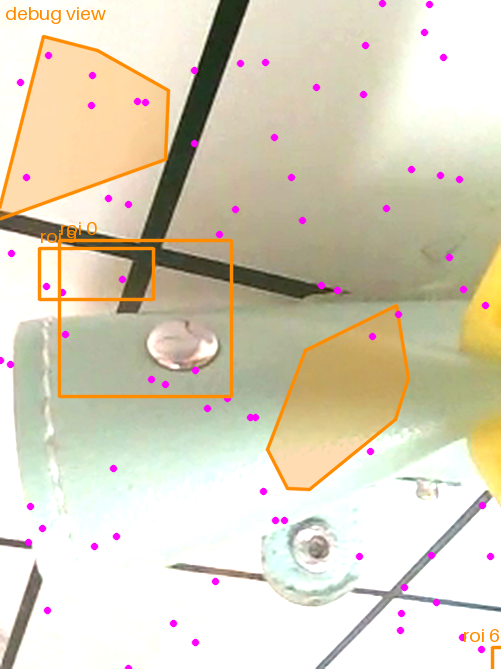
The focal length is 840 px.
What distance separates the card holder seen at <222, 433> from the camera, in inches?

About 3.0 inches.

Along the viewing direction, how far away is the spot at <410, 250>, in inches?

About 6.0 inches.

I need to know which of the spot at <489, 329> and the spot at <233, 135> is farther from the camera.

The spot at <233, 135>.

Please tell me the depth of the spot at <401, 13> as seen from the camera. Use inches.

About 4.9 inches.

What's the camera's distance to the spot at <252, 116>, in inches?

About 5.2 inches.

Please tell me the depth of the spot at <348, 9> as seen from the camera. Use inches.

About 4.8 inches.

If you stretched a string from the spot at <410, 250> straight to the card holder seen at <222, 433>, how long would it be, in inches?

About 3.4 inches.

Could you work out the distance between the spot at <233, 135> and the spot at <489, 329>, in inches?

About 2.5 inches.

